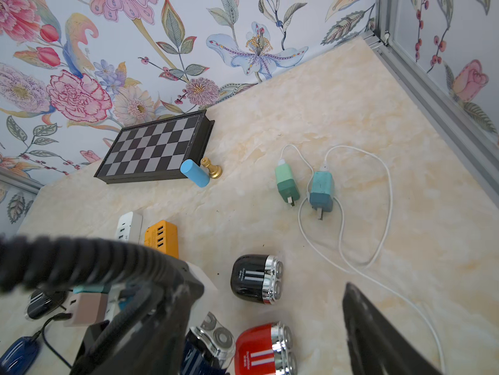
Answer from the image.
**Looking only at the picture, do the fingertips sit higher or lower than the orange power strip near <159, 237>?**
The fingertips are lower in the picture.

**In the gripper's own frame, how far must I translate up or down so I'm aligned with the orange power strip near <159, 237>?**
The up/down move of the end effector in its own frame that lines it up with the orange power strip near <159, 237> is 17.0 cm down.

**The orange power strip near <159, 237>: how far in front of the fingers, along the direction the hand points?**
The orange power strip near <159, 237> is 23.4 cm ahead.

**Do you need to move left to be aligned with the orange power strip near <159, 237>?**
yes

